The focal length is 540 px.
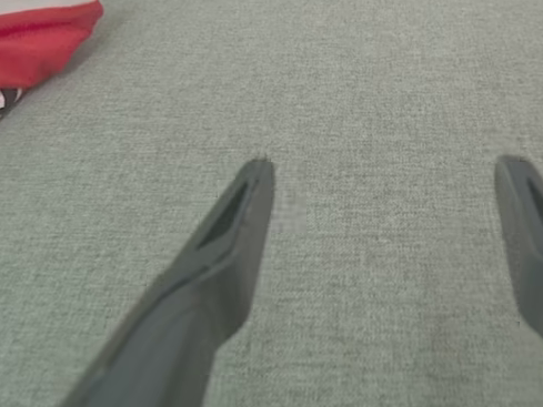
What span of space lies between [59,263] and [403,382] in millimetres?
125

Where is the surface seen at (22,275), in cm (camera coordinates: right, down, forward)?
(-8.3, 2.4, 20.6)

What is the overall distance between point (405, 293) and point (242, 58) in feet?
0.515

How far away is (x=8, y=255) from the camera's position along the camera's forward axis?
212 millimetres

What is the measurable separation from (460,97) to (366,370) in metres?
0.133

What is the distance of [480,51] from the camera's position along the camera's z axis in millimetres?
256

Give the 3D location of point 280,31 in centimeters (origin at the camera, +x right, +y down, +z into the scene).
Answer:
(0.5, -9.5, 29.5)

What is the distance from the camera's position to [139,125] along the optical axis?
0.250 metres

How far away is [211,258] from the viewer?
8.6 cm

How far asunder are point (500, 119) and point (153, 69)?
172mm

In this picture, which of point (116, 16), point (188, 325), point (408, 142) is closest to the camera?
point (188, 325)

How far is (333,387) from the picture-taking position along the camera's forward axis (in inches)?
6.35

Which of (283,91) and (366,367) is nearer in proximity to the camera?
(366,367)

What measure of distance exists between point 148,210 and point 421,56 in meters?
0.149

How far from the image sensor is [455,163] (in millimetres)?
206

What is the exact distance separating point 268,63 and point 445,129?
99mm

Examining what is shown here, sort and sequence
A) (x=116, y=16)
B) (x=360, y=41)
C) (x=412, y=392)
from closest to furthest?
(x=412, y=392)
(x=360, y=41)
(x=116, y=16)

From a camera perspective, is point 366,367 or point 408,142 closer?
point 366,367

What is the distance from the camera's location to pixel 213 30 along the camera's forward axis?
30.5 cm

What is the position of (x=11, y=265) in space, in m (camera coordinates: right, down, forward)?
(-0.089, 0.021, 0.209)

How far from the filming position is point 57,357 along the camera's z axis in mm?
183

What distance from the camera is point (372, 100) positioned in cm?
23.9

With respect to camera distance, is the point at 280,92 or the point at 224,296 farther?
the point at 280,92
